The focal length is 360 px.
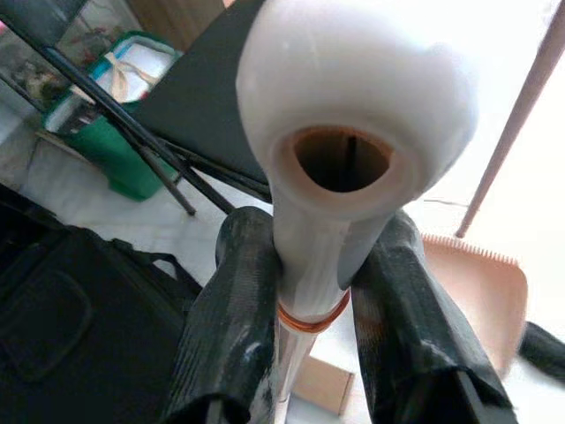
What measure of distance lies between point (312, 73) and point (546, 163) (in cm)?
96.1

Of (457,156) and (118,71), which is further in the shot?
(118,71)

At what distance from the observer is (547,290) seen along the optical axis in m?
0.70

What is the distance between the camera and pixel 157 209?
97.3cm

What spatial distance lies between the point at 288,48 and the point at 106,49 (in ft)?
3.57

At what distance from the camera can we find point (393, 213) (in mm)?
62

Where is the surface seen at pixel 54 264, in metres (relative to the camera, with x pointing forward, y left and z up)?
(0.747, 0.480, -0.110)

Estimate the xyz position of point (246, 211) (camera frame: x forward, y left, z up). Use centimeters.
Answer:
(9.3, 1.0, 0.0)

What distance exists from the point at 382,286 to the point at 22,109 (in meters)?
1.33

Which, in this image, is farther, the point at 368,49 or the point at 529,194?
the point at 529,194

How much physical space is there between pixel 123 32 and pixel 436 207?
3.319 feet

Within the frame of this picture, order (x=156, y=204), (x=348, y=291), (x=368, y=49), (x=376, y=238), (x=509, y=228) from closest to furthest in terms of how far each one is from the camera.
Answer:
(x=368, y=49), (x=376, y=238), (x=348, y=291), (x=509, y=228), (x=156, y=204)

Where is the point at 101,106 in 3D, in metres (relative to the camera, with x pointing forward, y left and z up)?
(0.500, 0.255, 0.147)

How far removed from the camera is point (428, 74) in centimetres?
5.4

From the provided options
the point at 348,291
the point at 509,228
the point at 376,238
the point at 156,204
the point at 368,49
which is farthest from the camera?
the point at 156,204

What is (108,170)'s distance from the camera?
944mm

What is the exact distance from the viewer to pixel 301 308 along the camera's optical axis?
0.10 meters

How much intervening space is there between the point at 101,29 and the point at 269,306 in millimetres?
1289

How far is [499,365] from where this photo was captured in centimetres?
63.4

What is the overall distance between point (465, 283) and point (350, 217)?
0.73 meters

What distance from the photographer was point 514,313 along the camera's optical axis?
2.069 ft

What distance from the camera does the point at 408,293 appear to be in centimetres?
6.3
